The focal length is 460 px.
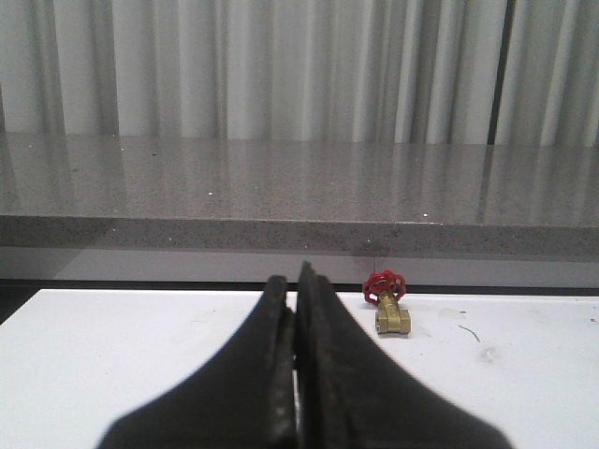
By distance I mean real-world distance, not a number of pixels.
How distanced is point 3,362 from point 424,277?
0.472 metres

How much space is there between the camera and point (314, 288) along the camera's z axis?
0.114 metres

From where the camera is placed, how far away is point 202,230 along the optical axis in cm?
56.3

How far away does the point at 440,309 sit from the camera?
55.3 cm

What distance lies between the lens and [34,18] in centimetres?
108.7

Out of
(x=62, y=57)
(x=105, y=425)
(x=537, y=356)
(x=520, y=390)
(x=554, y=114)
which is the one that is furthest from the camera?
(x=554, y=114)

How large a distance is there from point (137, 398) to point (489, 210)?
47.7 centimetres

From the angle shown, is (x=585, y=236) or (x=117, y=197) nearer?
(x=585, y=236)

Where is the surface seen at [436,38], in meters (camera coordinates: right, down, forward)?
(0.333, -0.404, 1.130)

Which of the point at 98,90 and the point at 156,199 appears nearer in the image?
the point at 156,199

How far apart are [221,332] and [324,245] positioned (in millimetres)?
164

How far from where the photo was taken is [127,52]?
1.103m

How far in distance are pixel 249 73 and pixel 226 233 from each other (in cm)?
67.3

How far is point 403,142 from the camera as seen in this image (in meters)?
1.185

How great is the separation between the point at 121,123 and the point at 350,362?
117.3 centimetres

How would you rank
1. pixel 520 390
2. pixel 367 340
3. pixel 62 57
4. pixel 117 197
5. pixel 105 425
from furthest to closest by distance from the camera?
pixel 62 57
pixel 117 197
pixel 520 390
pixel 105 425
pixel 367 340

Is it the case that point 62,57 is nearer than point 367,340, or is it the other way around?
point 367,340

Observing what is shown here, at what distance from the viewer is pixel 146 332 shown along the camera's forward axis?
492mm

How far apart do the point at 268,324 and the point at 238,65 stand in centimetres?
110.7

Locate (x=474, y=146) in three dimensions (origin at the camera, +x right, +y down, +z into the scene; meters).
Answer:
(0.433, -0.143, 1.149)

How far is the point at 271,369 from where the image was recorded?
3.02 inches

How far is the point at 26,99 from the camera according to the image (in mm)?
1141

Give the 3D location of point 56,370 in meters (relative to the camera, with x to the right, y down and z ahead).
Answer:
(-0.225, 0.154, 0.427)
